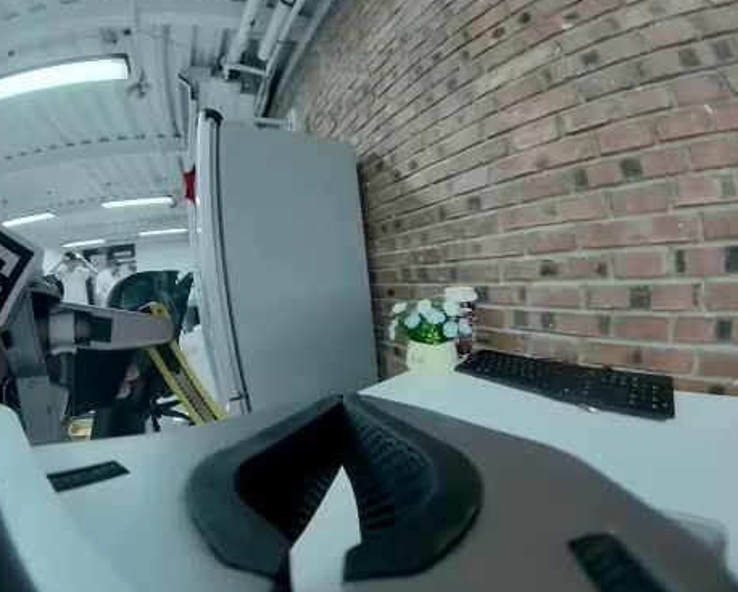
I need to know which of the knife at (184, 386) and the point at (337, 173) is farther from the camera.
the point at (337, 173)
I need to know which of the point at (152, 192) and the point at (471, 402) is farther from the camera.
the point at (152, 192)
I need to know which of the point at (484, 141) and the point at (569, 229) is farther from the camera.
the point at (484, 141)
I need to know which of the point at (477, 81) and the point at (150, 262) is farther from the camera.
the point at (150, 262)
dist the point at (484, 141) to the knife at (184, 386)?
72.5 cm
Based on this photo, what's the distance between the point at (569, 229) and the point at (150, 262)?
417.4 cm
